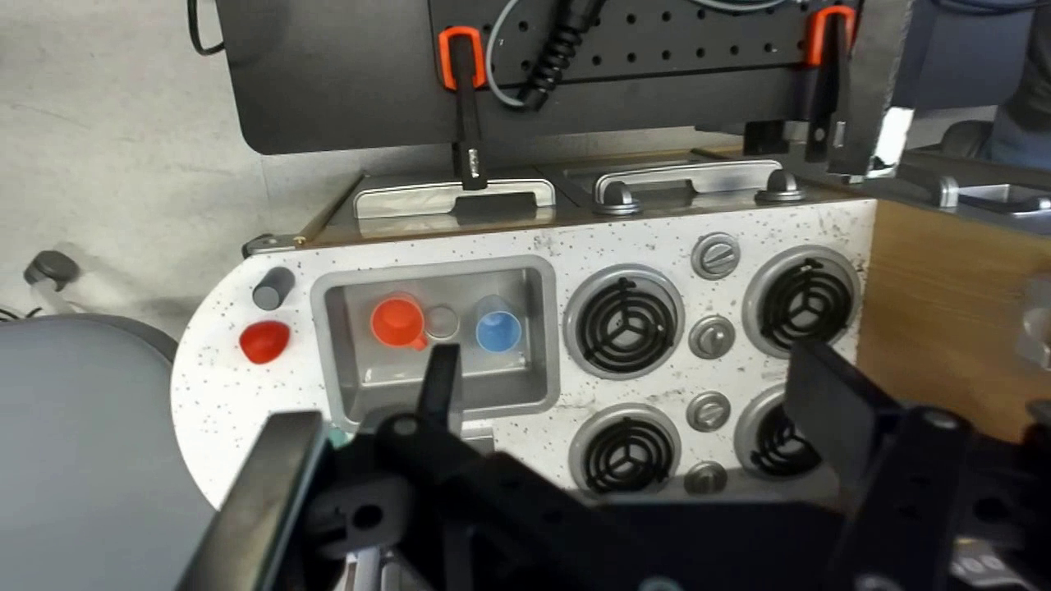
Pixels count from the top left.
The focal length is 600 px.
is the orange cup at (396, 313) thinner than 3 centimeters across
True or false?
false
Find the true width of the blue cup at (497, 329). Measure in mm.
51 millimeters
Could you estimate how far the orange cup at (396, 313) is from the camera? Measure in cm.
66 centimeters
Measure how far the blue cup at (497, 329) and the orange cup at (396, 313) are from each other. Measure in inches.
4 inches
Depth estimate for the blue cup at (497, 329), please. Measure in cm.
68 centimeters
